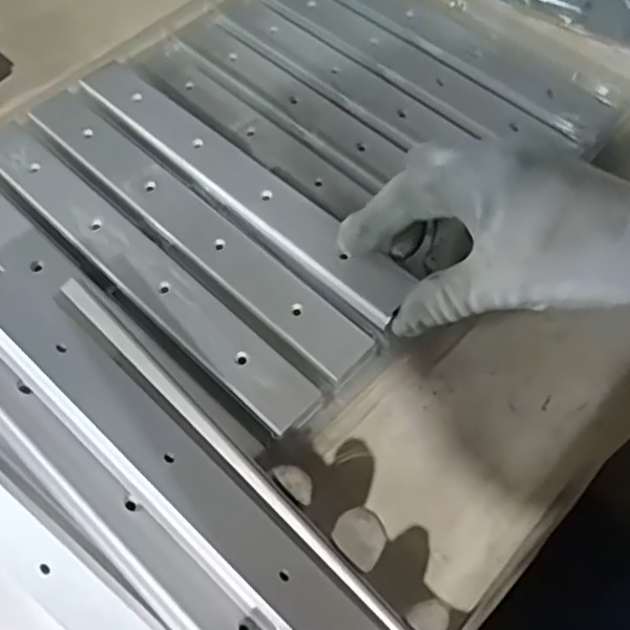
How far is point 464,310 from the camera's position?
12.96 inches

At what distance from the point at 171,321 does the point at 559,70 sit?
305 mm

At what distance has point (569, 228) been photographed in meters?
0.30

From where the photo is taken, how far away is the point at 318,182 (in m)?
0.41

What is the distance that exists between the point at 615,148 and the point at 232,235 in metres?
0.26

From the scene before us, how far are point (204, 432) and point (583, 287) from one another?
0.17 m

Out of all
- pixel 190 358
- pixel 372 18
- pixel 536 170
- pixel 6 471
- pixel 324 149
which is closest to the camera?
pixel 6 471

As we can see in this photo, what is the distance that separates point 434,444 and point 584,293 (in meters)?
0.11

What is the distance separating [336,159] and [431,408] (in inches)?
6.39

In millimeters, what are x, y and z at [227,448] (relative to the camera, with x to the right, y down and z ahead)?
(-36, 55, 283)

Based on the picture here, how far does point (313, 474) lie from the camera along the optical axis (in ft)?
1.13

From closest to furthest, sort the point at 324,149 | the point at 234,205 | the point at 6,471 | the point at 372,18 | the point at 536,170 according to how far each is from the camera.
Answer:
the point at 6,471 < the point at 536,170 < the point at 234,205 < the point at 324,149 < the point at 372,18

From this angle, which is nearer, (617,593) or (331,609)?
(331,609)

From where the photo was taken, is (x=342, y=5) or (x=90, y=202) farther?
(x=342, y=5)

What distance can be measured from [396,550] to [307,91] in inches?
11.23

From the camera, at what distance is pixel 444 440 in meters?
0.36

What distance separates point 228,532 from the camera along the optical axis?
0.820 ft

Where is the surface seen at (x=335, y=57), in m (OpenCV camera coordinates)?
(0.014, -0.173, 0.461)

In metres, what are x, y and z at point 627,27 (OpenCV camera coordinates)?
(0.217, -0.200, 0.476)

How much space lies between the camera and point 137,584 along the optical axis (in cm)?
24.0

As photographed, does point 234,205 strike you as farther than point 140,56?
No

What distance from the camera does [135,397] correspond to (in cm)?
27.0

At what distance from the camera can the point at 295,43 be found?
0.47 m
